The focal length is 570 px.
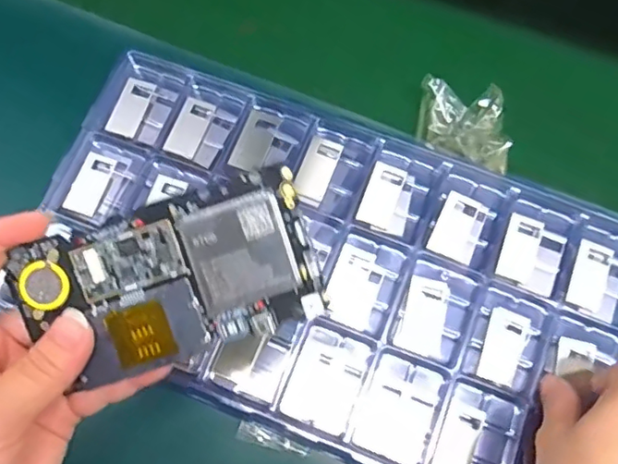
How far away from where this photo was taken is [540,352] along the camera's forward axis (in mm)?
352

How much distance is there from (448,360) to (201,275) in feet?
0.611

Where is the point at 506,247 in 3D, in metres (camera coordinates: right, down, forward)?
(0.126, 0.010, 0.371)

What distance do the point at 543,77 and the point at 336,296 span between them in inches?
18.26

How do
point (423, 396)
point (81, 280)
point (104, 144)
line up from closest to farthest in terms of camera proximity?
1. point (81, 280)
2. point (423, 396)
3. point (104, 144)

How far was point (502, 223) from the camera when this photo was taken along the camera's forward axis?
1.237 ft

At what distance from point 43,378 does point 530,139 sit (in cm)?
62.4

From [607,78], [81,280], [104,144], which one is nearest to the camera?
[81,280]

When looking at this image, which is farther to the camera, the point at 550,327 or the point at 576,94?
the point at 576,94

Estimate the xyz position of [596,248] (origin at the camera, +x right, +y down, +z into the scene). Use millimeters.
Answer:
(185, 11, 377)

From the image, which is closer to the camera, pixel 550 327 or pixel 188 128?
pixel 550 327

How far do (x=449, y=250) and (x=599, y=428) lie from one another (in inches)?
5.37

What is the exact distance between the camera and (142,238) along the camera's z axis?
233mm

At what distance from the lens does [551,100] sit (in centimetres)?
68.1

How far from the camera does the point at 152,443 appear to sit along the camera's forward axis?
1.094ft

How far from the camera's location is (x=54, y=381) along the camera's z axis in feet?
0.703

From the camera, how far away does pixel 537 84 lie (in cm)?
68.3

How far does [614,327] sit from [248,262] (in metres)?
0.257

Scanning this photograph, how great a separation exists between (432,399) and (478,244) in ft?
0.346

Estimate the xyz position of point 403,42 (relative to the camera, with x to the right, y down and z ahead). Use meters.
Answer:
(0.106, -0.213, 0.662)

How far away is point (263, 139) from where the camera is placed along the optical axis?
0.394 m

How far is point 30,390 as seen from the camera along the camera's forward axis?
206mm
